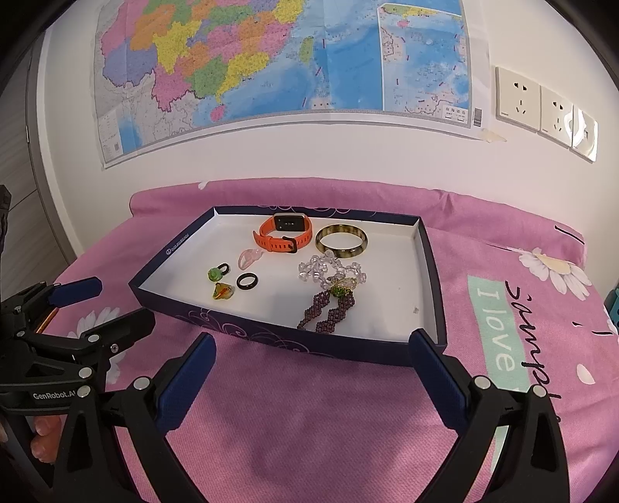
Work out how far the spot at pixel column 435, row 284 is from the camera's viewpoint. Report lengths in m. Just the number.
0.184
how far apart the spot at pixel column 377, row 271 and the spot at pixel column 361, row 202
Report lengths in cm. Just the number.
15.0
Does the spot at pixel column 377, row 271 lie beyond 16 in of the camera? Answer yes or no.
no
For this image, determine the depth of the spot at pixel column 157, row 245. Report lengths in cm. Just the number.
32.4
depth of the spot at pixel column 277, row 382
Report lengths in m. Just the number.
0.154
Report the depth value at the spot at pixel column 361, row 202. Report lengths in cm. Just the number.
34.8
